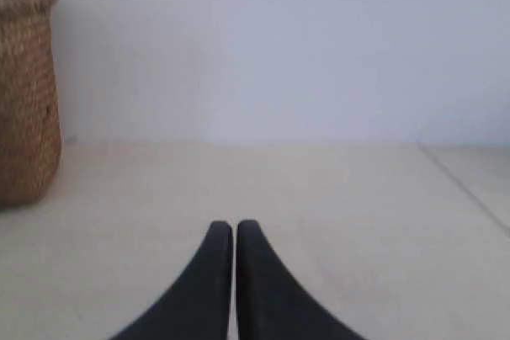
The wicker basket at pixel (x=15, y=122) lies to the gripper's left.
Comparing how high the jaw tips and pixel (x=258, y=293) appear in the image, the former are higher.
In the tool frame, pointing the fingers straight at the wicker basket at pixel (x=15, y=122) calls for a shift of 0.25m to the left and 0.08m down.
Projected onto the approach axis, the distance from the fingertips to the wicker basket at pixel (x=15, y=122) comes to 0.35m.
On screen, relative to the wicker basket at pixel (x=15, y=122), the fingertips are lower.
